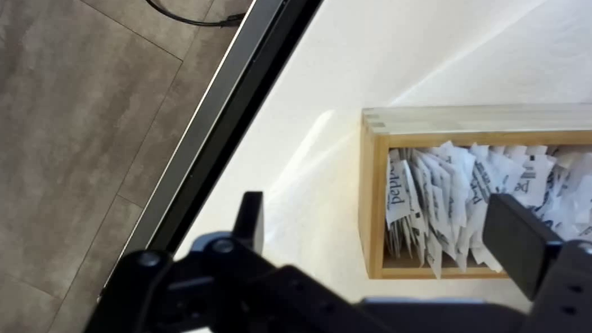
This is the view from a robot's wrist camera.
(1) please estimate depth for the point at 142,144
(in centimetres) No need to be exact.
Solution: 118 centimetres
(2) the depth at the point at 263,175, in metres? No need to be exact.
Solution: 0.29 metres
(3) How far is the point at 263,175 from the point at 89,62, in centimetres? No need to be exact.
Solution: 102 centimetres
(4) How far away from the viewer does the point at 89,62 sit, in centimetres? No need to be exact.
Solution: 111 centimetres
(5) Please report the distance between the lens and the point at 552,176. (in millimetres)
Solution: 215 millimetres
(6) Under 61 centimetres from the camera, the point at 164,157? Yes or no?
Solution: no
